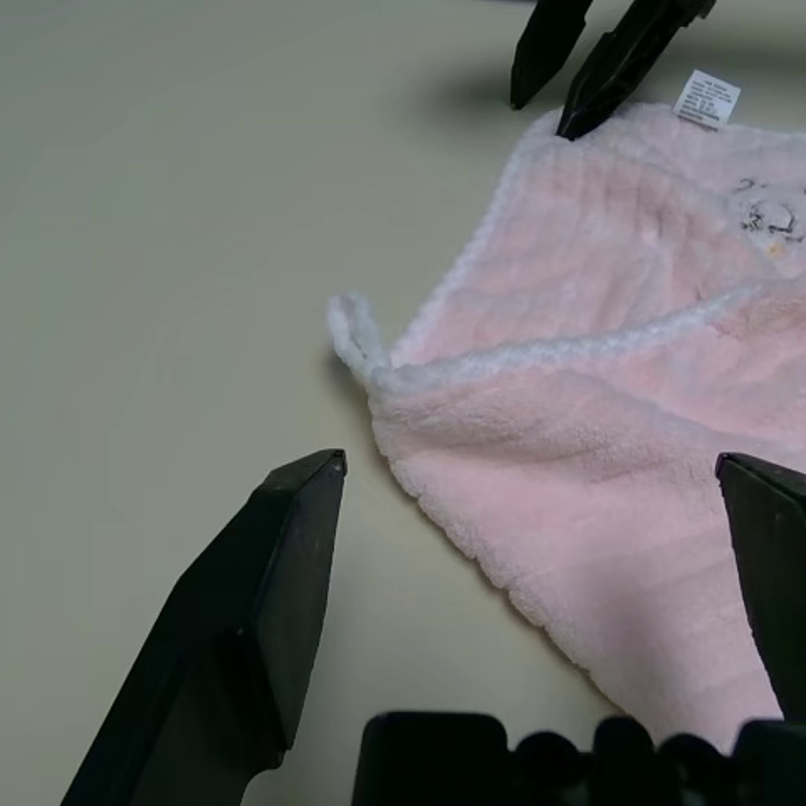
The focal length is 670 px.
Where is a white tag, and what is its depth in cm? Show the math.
Position in the image: (709, 99)
Edges: (683, 91), (731, 111)
Size in pixels = sqrt((731 - 683)**2 + (111 - 91)**2) = 52 px
Physical size ~ 2.5 cm
Distance from the camera = focal length * physical size / size in pixels = 670 * 2.5 / 52 = 32.2 cm
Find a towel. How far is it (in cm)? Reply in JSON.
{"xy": [672, 294], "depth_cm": 25.8}
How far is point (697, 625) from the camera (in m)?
0.181
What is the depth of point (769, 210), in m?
0.288
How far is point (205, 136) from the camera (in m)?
0.353
